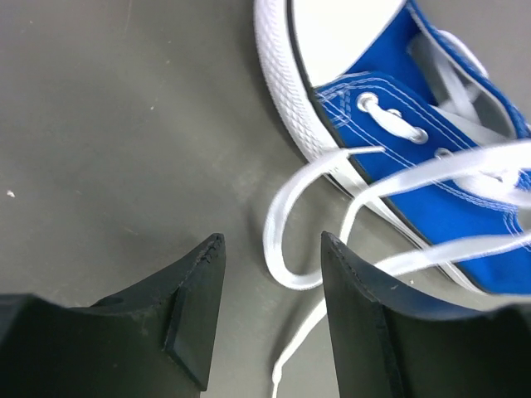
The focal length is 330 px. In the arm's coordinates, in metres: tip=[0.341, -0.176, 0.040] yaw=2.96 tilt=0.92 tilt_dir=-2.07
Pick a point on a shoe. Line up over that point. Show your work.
Shoe: at (393, 112)
Going straight down, the gripper lands at: (260, 237)
Gap right in the image ≈ 0.057 m
Gap up in the image ≈ 0.060 m
Image right, in the arm's axes = (cos(yaw), sin(yaw)) = (cos(2.96), sin(2.96)) = (-0.984, 0.181)
Image up, in the arm's axes = (-sin(yaw), cos(yaw)) = (-0.181, -0.984)
Move = gap right · image right + gap up · image up = 0.057 · (-0.984, 0.181) + 0.060 · (-0.181, -0.984) = (-0.067, -0.049) m
Goal = tip + move = (0.341, -0.176) + (-0.067, -0.049) = (0.274, -0.225) m
Distance to move = √((-0.067)² + (-0.049)²) = 0.083 m
Lined up already (within 0.02 m)? 0.083 ≥ 0.02, so no
